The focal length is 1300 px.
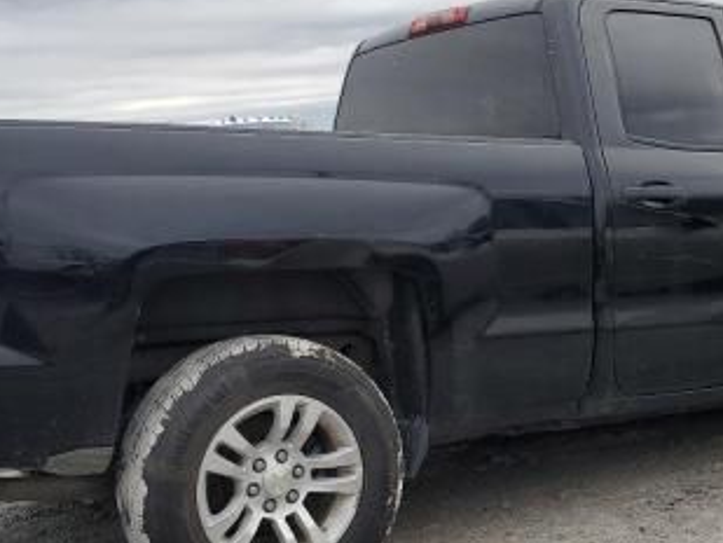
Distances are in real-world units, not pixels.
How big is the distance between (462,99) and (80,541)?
2088 mm

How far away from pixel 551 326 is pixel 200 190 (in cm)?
125

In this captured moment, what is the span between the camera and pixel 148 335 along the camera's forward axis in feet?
11.9

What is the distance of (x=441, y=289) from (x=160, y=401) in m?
0.94

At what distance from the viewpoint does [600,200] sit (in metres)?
4.20

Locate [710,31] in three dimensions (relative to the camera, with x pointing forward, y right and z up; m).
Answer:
(4.84, 1.30, 0.89)

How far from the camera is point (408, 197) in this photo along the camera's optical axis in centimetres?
384

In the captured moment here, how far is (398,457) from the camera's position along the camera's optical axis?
12.4 feet

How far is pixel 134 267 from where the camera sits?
134 inches

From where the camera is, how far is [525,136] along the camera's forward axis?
4413mm

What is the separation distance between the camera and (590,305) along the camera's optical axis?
418cm

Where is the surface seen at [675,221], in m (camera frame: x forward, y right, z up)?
(4.37, 1.06, 0.17)

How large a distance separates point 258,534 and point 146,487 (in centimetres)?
46

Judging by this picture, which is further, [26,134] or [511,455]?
[511,455]

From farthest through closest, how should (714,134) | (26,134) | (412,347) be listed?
(714,134), (412,347), (26,134)

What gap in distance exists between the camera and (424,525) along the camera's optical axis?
4.48 meters

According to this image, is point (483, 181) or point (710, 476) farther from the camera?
point (710, 476)

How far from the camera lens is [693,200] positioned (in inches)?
174

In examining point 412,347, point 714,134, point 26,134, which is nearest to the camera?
point 26,134

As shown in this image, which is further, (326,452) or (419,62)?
(419,62)

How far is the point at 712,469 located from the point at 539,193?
1526mm

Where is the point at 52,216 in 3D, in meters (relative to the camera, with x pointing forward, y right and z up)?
(3.32, -0.78, 0.14)

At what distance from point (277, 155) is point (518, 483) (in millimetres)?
1883
